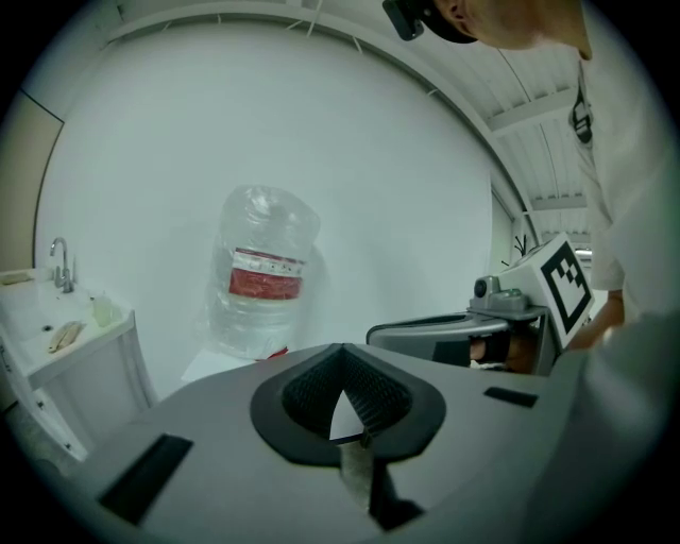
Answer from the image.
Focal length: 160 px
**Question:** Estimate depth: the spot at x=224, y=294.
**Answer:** about 291 mm

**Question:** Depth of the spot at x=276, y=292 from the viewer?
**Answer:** about 336 mm

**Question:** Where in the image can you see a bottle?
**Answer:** x=261, y=275

